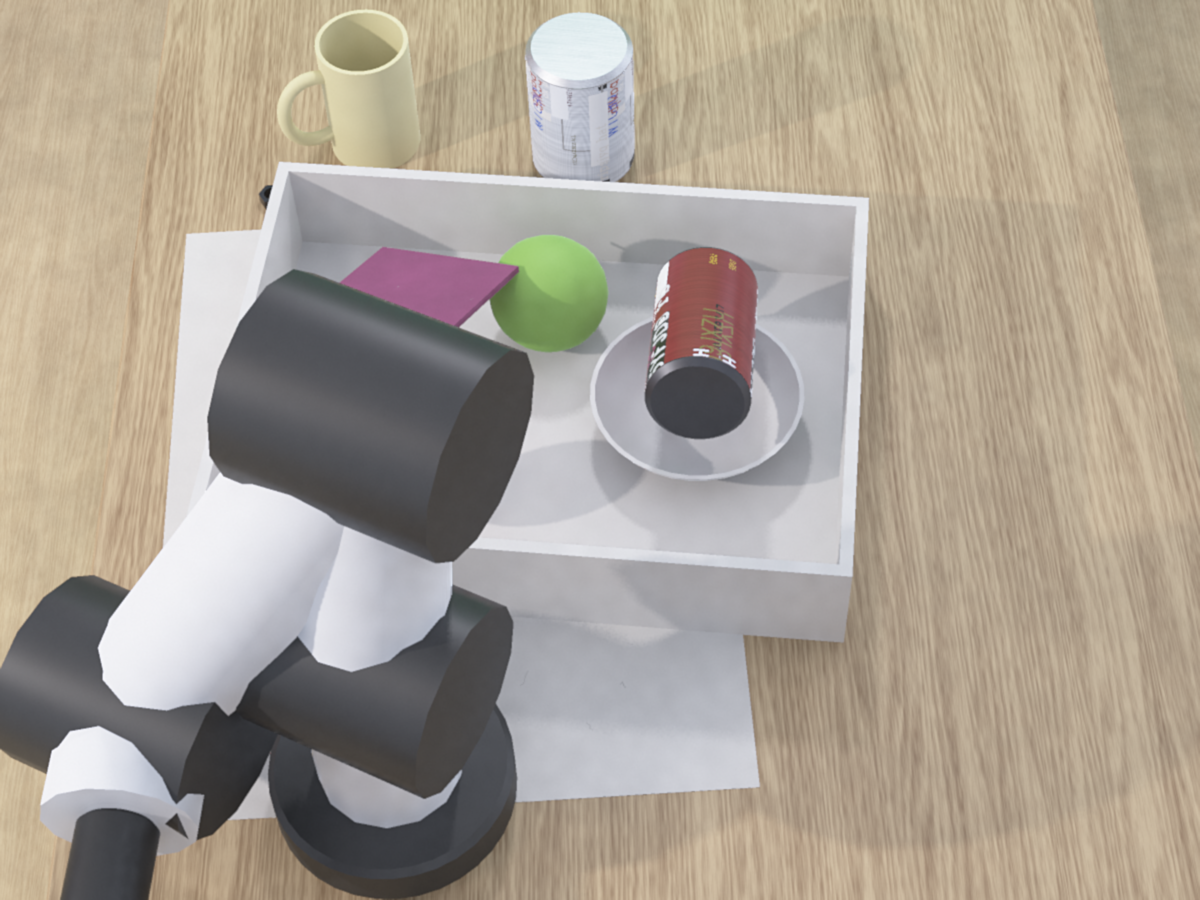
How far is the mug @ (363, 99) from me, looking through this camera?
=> 1.50 m
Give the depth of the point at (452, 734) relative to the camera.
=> 1.13 m
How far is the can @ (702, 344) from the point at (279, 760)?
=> 0.35 m
